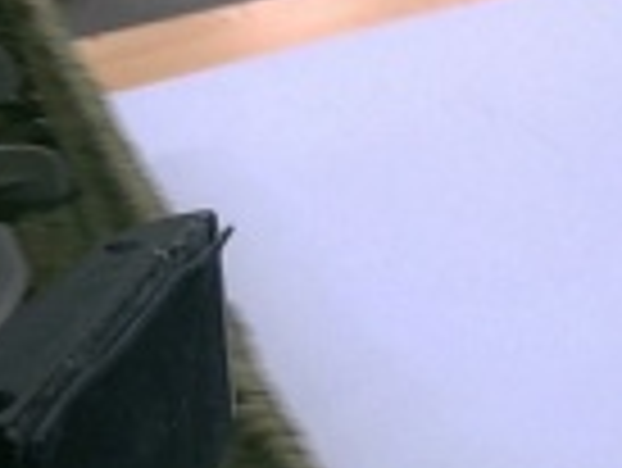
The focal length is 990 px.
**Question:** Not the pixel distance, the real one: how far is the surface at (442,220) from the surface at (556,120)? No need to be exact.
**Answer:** That's roughly 9 cm.

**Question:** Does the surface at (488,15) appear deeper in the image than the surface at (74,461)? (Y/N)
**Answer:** Y

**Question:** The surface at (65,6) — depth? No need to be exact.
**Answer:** 183 cm or so.

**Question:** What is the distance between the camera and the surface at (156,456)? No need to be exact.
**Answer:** Its depth is about 8 cm.

